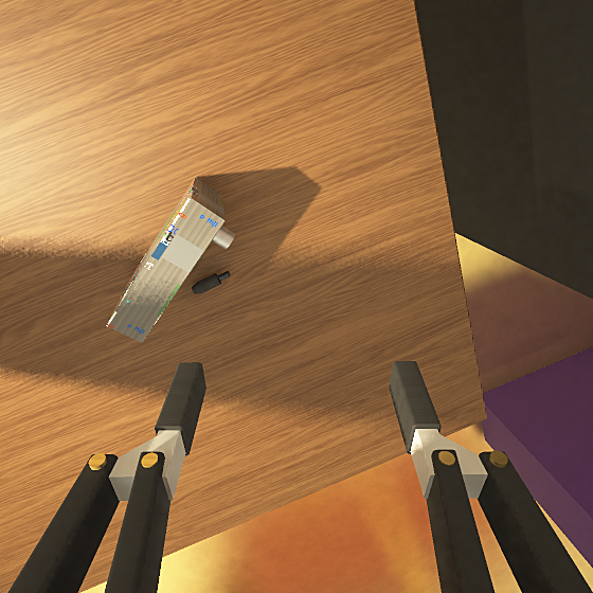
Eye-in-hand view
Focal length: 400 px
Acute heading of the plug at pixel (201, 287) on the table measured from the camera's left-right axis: 23°
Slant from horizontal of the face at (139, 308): 0°
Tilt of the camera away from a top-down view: 27°
